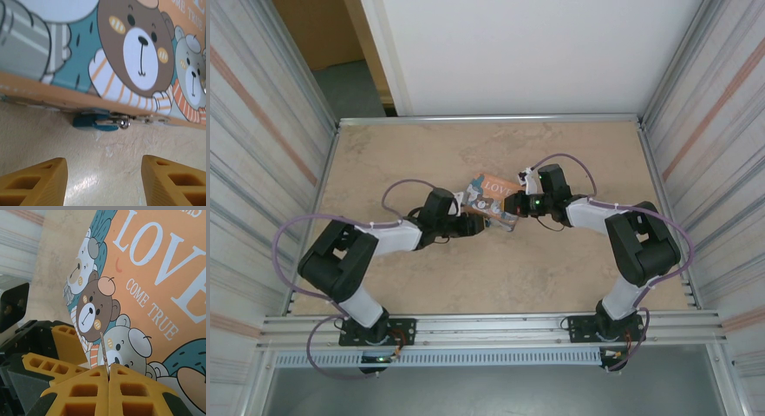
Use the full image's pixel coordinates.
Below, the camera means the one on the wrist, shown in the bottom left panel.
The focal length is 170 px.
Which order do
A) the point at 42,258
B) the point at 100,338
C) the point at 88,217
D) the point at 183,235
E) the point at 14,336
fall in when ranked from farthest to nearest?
the point at 42,258
the point at 88,217
the point at 14,336
the point at 100,338
the point at 183,235

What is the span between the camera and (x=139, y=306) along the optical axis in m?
0.094

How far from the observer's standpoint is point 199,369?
67 mm

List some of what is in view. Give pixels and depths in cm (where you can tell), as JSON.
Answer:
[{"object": "box lid", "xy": [174, 274], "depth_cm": 7.9}, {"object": "thin silvery key", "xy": [104, 354]}]

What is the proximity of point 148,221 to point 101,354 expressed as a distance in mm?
89

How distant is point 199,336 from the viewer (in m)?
0.068

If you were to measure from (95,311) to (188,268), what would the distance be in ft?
0.235

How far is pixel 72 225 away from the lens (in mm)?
370

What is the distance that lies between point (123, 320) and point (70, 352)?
0.395 feet

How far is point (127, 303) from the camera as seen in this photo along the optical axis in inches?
4.00

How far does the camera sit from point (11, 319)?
157 mm

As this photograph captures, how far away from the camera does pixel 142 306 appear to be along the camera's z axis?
92 mm

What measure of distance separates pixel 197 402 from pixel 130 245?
90 mm

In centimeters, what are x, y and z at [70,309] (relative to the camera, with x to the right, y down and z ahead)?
(-3.1, -0.3, 16.4)

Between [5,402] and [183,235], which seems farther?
[5,402]

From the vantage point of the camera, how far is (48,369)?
0.147 meters

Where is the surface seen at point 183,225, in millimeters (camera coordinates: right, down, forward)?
(38, -41, 78)

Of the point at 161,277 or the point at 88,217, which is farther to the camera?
the point at 88,217
